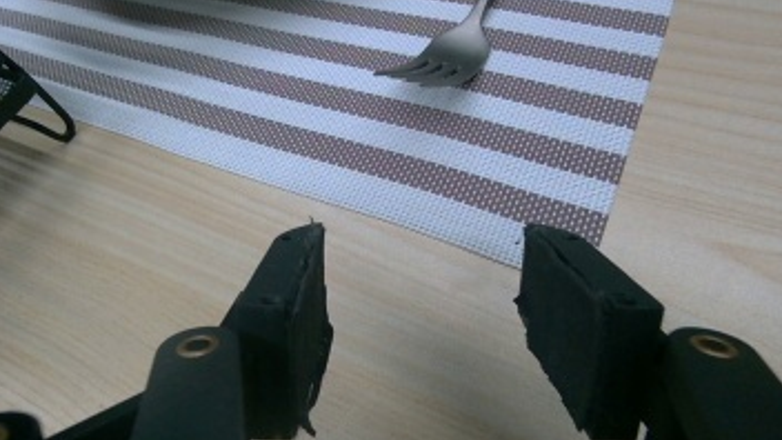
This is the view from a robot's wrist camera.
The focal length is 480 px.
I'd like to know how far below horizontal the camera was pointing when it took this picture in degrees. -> 59
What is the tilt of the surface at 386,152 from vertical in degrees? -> 90
